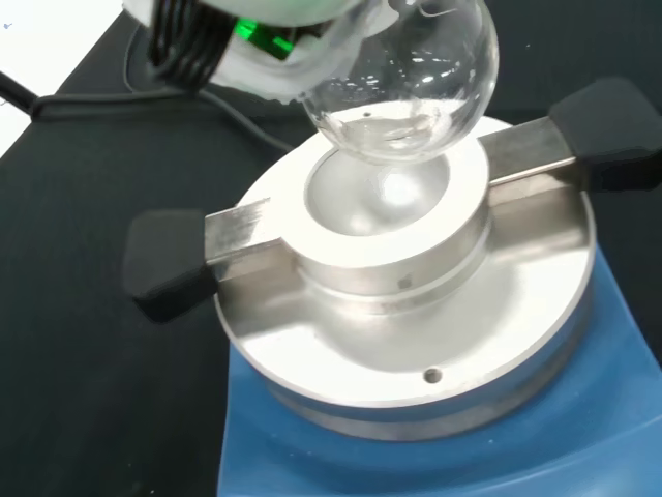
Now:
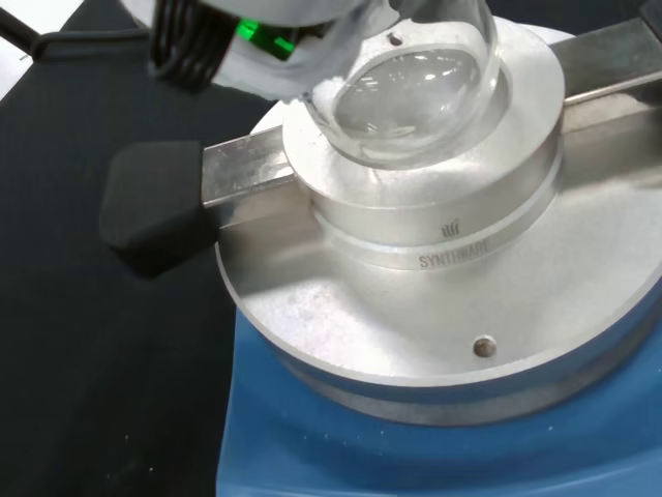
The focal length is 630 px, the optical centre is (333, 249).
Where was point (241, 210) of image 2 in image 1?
[236, 267]
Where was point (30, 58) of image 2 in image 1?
[28, 117]
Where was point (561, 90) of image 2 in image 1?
[485, 175]
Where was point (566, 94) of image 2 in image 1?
[490, 178]
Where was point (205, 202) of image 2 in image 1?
[208, 260]
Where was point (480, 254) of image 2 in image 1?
[430, 301]
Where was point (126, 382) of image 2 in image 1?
[127, 416]
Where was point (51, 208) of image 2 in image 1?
[52, 259]
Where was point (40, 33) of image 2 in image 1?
[38, 96]
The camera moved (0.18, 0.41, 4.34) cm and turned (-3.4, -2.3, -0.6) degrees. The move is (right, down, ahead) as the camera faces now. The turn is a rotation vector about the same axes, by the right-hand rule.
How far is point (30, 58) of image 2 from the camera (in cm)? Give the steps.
In image 1: (28, 117)
Lens distortion: small
Without the rotation = (28, 117) rotated by (3.4, 2.3, 0.6) degrees = (56, 77)
Parallax in x = 56 − 30 = 26 px
Pixels from centre = 56 − 333 = -277 px
Depth = (focal length × move right − pixels from centre × move ahead) / parallax = (630 × 0.18 − (-277) × 4.34) / 26 = (113.4 − (-1202.18)) / 26 = 1315.58 / 26 = 50.6 cm
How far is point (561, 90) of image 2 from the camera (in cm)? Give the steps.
In image 1: (485, 175)
Lens distortion: small
Without the rotation = (485, 175) rotated by (3.4, 2.3, 0.6) degrees = (514, 138)
Parallax in y = 138 − 90 = 48 px
Pixels from centre = 138 − 249 = -111 px
Depth = (focal length × move down − pixels from centre × move ahead) / parallax = (630 × 0.41 − (-111) × 4.34) / 48 = (258.3 − (-481.74)) / 48 = 740.04 / 48 = 15.4 cm
